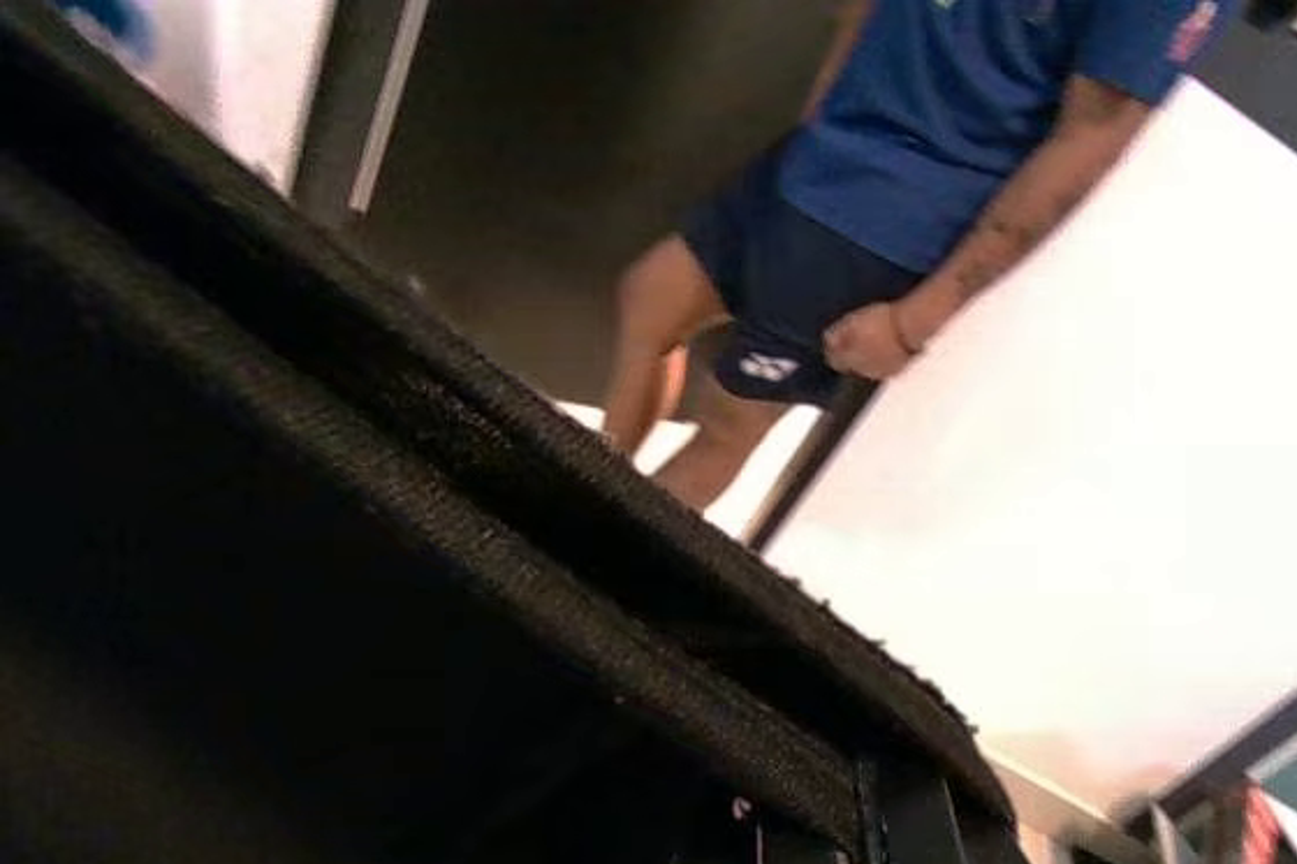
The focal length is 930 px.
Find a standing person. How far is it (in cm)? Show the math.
Pixel: (927, 137)
Edge pixels: (806, 117), (992, 284)
Apparent span = √((992 - 806)² + (284 - 117)²) = 250 px
Physical span ≈ 26.1 cm
Depth = focal length · physical span / apparent span = 930 · 26.1 / 250 = 97.1 cm
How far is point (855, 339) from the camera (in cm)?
99.1
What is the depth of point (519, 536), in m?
0.075
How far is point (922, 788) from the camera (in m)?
0.079
